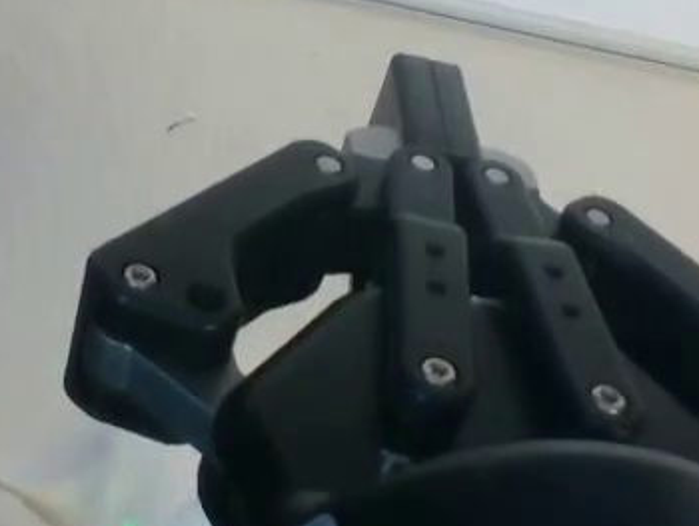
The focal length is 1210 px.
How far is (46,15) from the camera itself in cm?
54.9

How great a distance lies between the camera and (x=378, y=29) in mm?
568

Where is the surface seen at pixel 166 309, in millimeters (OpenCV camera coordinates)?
(-24, 6, 157)

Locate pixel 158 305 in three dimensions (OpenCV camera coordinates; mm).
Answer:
(-25, 5, 157)

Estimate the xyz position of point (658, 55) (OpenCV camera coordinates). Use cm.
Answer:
(14.5, -9.8, 58.9)

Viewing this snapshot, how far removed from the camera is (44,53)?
0.562 meters

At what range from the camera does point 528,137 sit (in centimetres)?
61.6

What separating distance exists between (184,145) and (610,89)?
0.686 ft

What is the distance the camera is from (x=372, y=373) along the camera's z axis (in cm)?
15.3

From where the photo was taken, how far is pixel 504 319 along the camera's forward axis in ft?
0.550

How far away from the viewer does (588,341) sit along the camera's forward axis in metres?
0.156

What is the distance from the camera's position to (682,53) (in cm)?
58.9

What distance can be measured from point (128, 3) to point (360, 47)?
109 mm

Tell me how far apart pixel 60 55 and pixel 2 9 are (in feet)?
0.109

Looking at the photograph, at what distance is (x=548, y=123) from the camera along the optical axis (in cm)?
61.1
